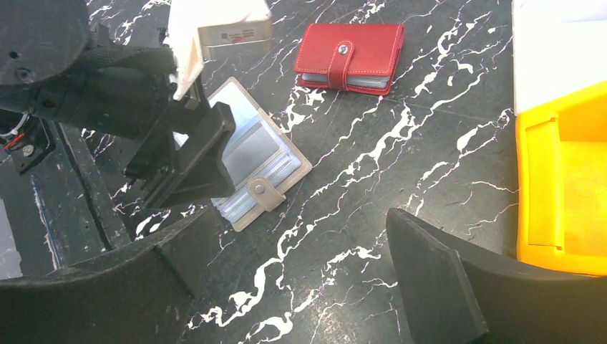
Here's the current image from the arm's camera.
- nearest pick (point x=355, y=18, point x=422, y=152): point x=422, y=152
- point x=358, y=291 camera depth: 272 mm
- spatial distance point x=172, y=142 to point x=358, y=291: 195 mm
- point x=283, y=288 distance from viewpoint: 293 mm
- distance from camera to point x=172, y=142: 215 mm
